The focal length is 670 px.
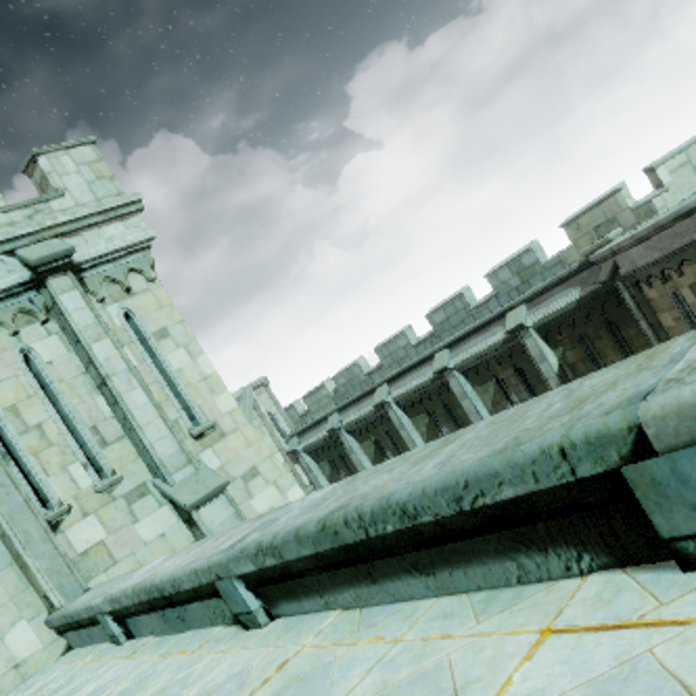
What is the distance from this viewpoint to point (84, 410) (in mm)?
10350

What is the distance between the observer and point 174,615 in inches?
216

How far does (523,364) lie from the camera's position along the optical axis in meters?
23.9

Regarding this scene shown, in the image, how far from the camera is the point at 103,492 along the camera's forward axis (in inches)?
389

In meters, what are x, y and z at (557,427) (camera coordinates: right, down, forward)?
(0.73, 0.30, 2.40)

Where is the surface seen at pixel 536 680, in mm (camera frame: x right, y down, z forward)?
(594, 1053, 2025)

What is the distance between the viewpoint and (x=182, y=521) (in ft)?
34.2

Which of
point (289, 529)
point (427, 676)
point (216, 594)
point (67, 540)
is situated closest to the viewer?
point (427, 676)

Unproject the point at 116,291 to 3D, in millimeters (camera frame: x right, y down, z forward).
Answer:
(-4026, -915, 11551)

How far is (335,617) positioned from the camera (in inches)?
143

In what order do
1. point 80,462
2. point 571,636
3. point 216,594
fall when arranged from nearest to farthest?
point 571,636, point 216,594, point 80,462

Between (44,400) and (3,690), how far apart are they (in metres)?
4.25

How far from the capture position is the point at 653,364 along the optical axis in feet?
8.20

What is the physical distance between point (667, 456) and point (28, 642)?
9.12 m

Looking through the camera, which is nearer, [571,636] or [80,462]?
[571,636]

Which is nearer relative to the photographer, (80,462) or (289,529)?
(289,529)

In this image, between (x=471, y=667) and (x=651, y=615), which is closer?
(x=651, y=615)

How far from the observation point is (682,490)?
205 centimetres

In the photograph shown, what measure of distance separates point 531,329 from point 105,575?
1702cm

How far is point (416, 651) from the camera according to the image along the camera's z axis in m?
2.66

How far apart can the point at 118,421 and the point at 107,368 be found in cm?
86

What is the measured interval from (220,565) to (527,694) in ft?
8.89

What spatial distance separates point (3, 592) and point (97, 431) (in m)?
2.81
